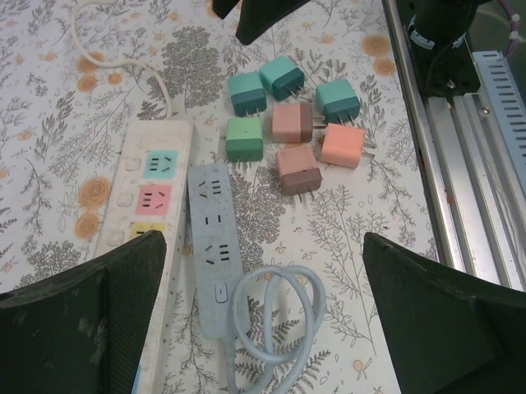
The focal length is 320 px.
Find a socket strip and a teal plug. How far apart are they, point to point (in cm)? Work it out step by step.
Socket strip: at (212, 217), depth ≈ 32.1 cm
Teal plug: at (282, 77), depth ≈ 39.0 cm
Offset across the image ≈ 18.1 cm
Depth offset = 39.0 − 32.1 = 6.9 cm
Distance = √(offset across the image² + depth offset²) = √(18.1² + 6.9²) = 19.4 cm
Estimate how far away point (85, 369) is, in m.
0.084
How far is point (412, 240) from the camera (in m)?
0.326
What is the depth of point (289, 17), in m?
0.472
